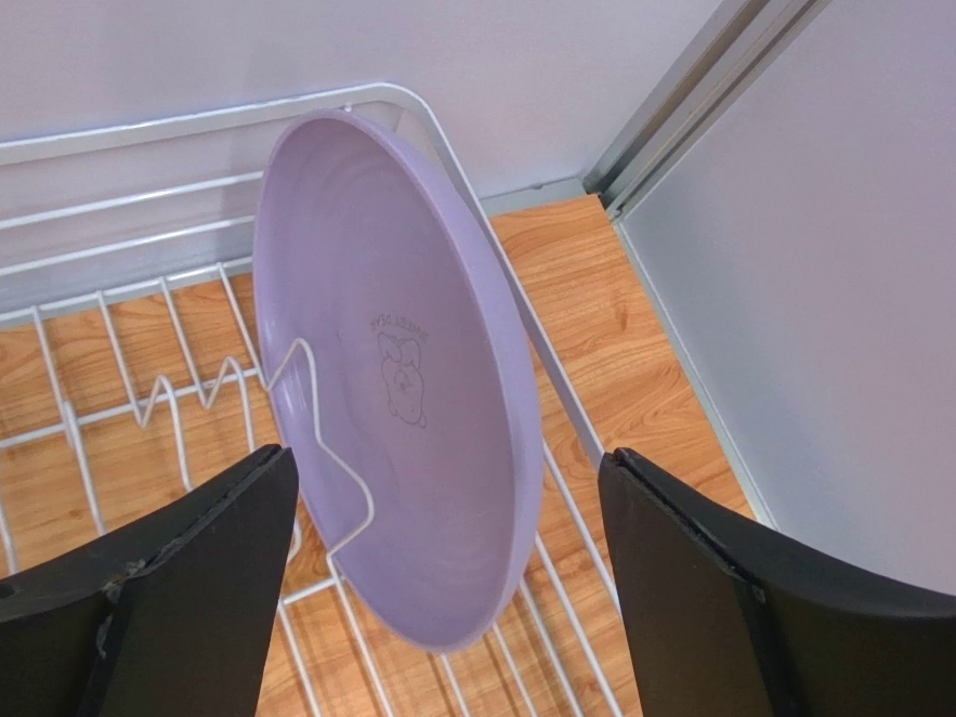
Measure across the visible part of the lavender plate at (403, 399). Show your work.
True size ≈ 17.5 cm
Opposite edges: (311, 116), (491, 622)
Size in the image = √((491 - 311)² + (622 - 116)²) = 537 px
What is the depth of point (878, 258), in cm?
34.6
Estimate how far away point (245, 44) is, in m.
0.260
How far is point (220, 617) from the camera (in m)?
0.104
